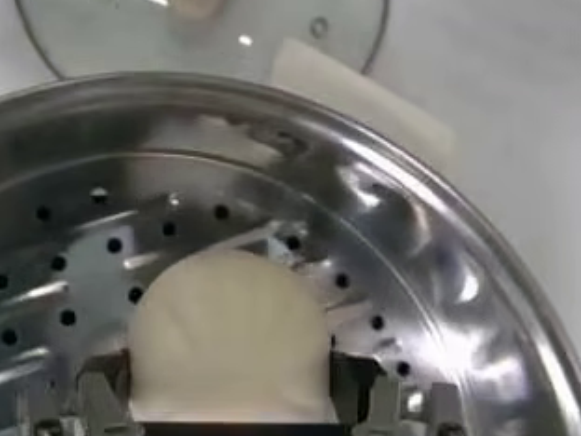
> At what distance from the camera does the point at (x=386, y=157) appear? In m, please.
0.236
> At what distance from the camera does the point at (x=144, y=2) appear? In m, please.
0.427
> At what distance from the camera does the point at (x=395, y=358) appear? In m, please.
0.278
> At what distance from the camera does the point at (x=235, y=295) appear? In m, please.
0.224
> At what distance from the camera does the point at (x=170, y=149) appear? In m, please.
0.257
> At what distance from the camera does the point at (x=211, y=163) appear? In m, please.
0.262
